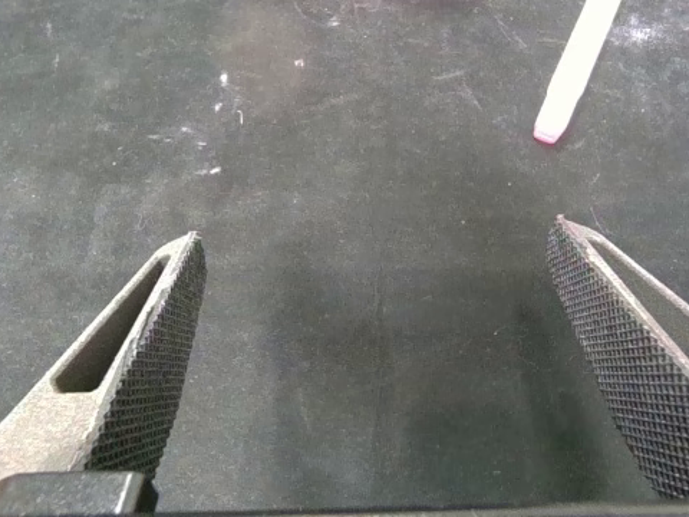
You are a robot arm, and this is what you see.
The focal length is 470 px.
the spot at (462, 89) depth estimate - 245 mm
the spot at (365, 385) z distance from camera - 188 mm
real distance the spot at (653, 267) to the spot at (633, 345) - 145 mm
